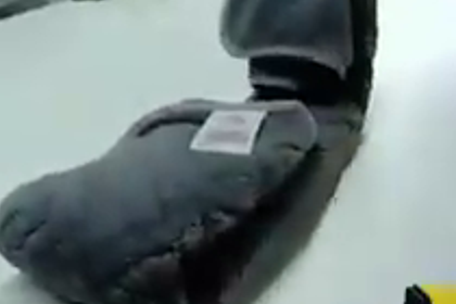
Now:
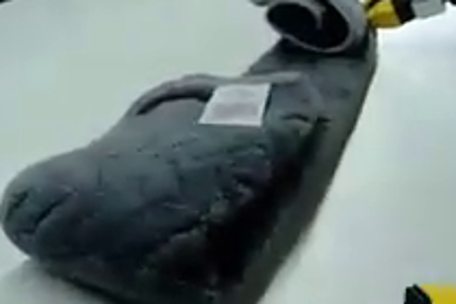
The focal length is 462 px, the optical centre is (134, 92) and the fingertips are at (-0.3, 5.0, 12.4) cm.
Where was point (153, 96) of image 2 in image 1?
[151, 119]
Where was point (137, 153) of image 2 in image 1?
[125, 177]
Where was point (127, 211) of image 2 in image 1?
[107, 235]
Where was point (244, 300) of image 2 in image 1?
out of view
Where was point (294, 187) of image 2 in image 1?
[279, 215]
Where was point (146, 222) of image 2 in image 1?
[124, 246]
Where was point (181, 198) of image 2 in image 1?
[161, 224]
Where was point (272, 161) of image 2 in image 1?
[257, 190]
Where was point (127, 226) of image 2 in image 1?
[104, 249]
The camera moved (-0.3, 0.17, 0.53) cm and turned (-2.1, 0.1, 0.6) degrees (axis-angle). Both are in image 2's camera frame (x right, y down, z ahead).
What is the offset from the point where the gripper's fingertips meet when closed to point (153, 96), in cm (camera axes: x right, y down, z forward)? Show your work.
Same point in image 1: (151, 119)
Lens distortion: small
Corrected for the turn = (151, 119) rotated by (2.1, -0.1, -0.6) degrees = (150, 102)
Disparity in y = 102 − 96 = 6 px, too small to triangulate
Estimated depth ≈ 26.6 cm
Right of the camera = (x − centre x) × depth / focal length = (153 − 134) × 26.6 / 462 = 1.1 cm
Down from the camera = (y − centre y) × depth / focal length = (96 − 92) × 26.6 / 462 = 0.2 cm
Offset = (right, down, depth) − fingertips = (1.1, 0.2, 26.6) − (-0.3, 5.0, 12.4) = (1.4, -4.8, 14.2) cm
Between the fingers? no
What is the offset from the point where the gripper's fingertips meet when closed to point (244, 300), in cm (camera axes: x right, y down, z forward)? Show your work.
Same point in image 1: out of view, so can't triangulate
Estimated depth ≈ 17.3 cm
Right of the camera ≈ 4.5 cm
Down from the camera ≈ 8.6 cm
Offset = (right, down, depth) − fingertips = (4.5, 8.6, 17.3) − (-0.3, 5.0, 12.4) = (4.8, 3.6, 4.9) cm
Between the fingers? no
